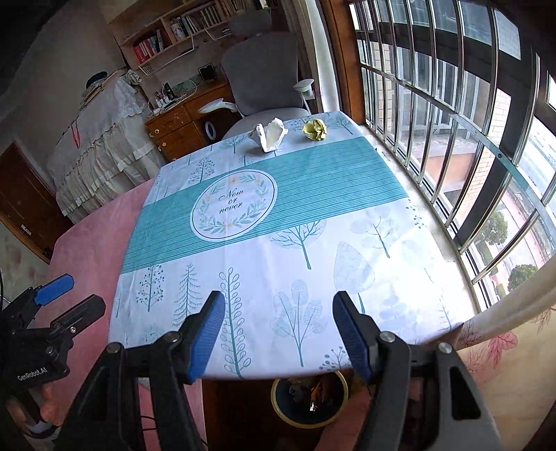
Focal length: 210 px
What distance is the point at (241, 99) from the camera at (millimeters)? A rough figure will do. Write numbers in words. one thousand ninety millimetres
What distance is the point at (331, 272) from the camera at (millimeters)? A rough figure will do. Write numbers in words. two hundred ninety-nine millimetres
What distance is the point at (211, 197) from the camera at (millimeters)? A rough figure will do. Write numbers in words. four hundred seventy-five millimetres
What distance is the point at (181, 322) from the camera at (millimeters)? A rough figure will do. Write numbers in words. three hundred eleven millimetres
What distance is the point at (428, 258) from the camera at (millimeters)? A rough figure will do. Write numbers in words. two hundred sixty-two millimetres
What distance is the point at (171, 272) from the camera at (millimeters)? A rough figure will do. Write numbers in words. three hundred eighty millimetres
